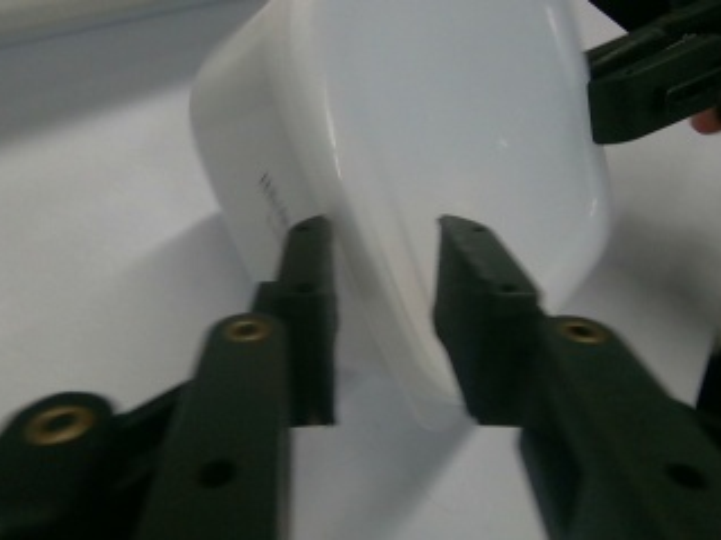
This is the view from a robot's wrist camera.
Query: How far back is the surface at [57, 109] relative to the surface at [411, 327], as seen by the camera, in mm? Answer in a sentence.
Result: The surface at [57, 109] sits 69 millimetres further back.
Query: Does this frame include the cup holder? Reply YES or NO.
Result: NO.
Query: Find the tub and give the pixel.
Result: [440, 124]
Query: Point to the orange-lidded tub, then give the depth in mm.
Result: I can't see the orange-lidded tub here.
